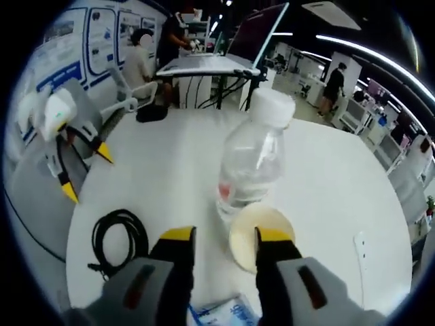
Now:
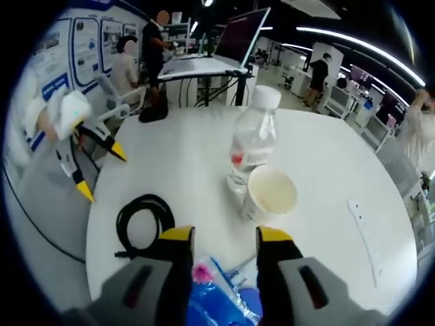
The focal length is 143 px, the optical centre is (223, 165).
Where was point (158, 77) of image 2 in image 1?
[157, 73]
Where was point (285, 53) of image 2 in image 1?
[303, 60]
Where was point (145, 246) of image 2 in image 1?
[118, 264]
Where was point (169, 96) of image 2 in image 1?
[180, 93]
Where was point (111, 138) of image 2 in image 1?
[98, 138]
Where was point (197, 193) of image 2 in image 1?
[178, 216]
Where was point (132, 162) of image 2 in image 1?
[120, 165]
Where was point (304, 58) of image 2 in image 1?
[322, 67]
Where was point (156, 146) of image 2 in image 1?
[146, 151]
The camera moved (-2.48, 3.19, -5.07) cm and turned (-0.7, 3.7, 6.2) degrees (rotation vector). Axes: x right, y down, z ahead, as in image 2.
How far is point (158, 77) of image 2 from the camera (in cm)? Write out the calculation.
Match in image 1: (157, 73)
Lens distortion: too large to triangulate
Estimated depth ≈ 30.1 cm
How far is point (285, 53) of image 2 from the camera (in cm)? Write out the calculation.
Match in image 1: (303, 60)
Lens distortion: too large to triangulate
Estimated depth ≈ 372.4 cm
